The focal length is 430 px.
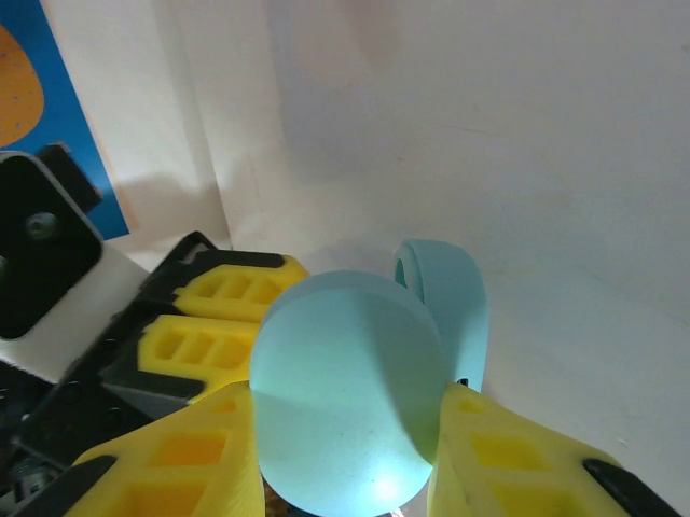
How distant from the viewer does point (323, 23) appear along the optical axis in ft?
0.593

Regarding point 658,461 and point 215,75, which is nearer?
point 658,461

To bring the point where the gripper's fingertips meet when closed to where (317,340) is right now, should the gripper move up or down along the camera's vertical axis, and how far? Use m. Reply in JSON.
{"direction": "up", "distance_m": 0.018}

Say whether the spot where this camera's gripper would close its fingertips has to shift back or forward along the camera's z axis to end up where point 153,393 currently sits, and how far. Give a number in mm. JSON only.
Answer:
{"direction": "forward", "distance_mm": 18}

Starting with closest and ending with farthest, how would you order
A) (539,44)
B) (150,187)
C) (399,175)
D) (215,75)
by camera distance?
(539,44)
(399,175)
(215,75)
(150,187)

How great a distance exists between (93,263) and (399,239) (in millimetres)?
116

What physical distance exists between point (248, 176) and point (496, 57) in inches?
12.31

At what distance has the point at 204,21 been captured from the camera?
0.361 metres

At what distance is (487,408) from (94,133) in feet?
1.918

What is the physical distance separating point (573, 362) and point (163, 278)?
0.134m

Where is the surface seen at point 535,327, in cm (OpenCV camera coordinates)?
(5.7, 2.1, 12.5)

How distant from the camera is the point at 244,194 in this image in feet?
1.419

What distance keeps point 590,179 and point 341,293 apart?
0.064m

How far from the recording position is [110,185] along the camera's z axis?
0.555 m

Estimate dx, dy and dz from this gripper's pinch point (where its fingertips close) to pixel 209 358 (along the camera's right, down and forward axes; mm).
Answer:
(-38, -6, 23)

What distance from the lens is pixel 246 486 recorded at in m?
0.059

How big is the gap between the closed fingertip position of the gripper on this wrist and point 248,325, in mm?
42

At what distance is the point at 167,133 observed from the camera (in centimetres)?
56.2

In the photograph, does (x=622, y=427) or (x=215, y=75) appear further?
(x=215, y=75)

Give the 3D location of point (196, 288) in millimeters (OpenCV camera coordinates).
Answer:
(-49, 10, 141)

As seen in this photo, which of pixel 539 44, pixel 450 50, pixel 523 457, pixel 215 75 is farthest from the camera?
pixel 215 75

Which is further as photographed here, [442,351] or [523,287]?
[523,287]

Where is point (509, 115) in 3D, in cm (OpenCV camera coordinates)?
(4.3, -3.7, 11.0)

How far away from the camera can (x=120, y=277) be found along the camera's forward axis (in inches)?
6.09

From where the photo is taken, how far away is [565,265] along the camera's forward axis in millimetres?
108

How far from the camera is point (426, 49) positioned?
0.129 meters

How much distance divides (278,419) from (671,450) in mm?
92
